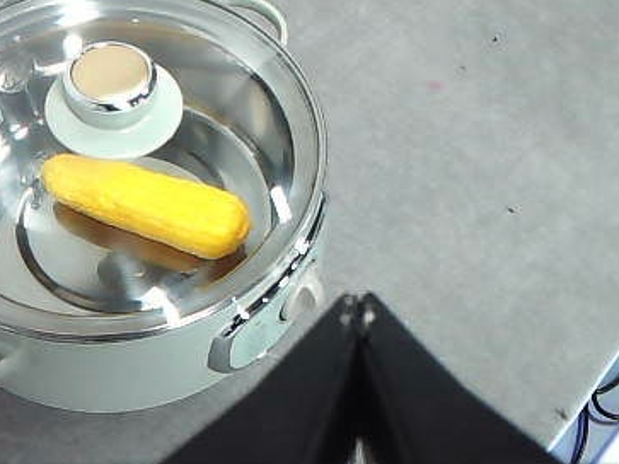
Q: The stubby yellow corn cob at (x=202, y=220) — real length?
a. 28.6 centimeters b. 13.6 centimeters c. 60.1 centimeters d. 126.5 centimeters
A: b.
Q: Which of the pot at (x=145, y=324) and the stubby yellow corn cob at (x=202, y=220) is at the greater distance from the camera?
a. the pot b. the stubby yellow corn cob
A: b.
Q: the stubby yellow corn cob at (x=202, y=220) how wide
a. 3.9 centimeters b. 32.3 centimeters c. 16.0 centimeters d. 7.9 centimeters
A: a.
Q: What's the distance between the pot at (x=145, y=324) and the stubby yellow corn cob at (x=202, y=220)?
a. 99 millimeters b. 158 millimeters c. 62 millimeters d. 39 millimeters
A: a.
